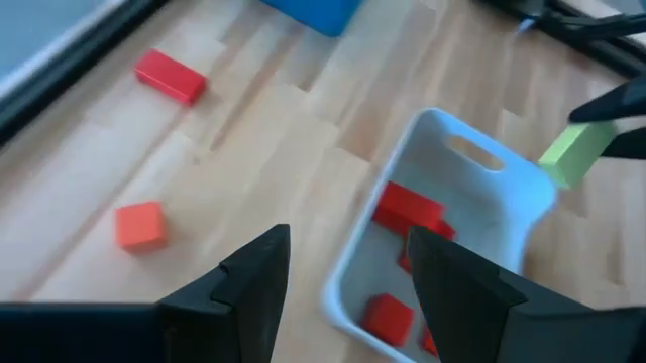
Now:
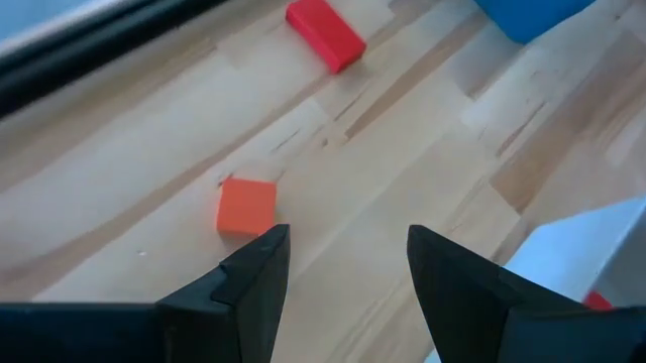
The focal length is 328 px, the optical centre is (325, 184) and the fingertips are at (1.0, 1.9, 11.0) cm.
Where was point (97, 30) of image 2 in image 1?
out of view
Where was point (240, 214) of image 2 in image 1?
[135, 229]
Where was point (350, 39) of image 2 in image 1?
[193, 78]
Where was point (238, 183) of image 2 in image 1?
[129, 208]
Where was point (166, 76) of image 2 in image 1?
[49, 150]
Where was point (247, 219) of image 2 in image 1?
[142, 231]
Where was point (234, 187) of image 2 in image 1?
[126, 211]
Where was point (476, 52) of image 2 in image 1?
[300, 56]
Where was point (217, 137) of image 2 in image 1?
[106, 183]
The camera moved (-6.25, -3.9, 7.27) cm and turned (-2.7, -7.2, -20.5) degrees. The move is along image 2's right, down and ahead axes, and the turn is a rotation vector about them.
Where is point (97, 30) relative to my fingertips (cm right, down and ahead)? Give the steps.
Match in image 1: out of view, so can't triangulate
Depth by eye ≈ 20.4 cm
Right of the camera ≈ -14.4 cm
Down from the camera ≈ -9.7 cm
Offset = (right, down, depth) - fingertips = (-14.4, -9.7, 20.4) - (1.0, 1.9, 11.0) = (-15.4, -11.6, 9.4) cm
Is that point where the fingertips would close? no
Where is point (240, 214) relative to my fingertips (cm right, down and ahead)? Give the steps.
Match in image 1: (135, 229)
Lens distortion: small
Corrected for the turn = (135, 229) rotated by (2.7, 7.2, 20.5) degrees = (185, 153)
Shift in y = 153 - 214 = -61 px
Pixels from centre = 153 - 184 = -31 px
Depth = (focal length × move down - pixels from centre × move ahead) / shift = (328 × (-3.9) - (-31) × 7.27) / (-61) = (-1279.2 - (-225.37)) / (-61) = -1053.83 / (-61) = 17.3 cm
Right of the camera = (x - centre x) × depth / focal length = (240 - 325) × 17.3 / 328 = -4.5 cm
Down from the camera = (y - centre y) × depth / focal length = (214 - 184) × 17.3 / 328 = 1.6 cm
Offset = (right, down, depth) - fingertips = (-4.5, 1.6, 17.3) - (1.0, 1.9, 11.0) = (-5.5, -0.3, 6.3) cm
Is that point where the fingertips would close? no
